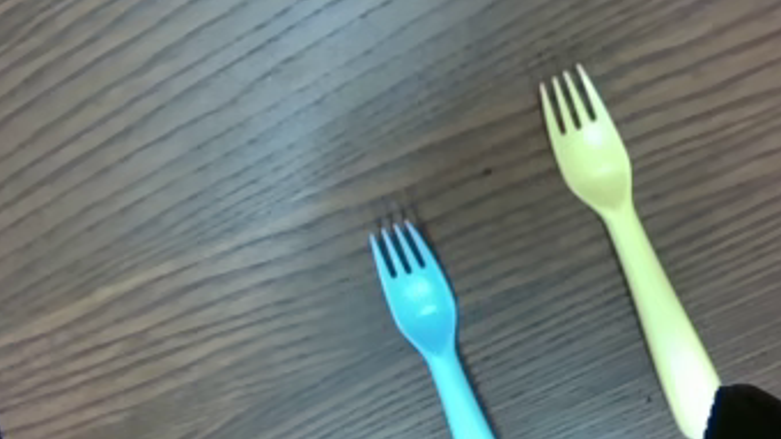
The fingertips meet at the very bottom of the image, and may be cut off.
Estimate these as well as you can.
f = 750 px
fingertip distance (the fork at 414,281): 8.0 inches
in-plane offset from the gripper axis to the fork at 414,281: 1.1 inches to the right and 3.8 inches down
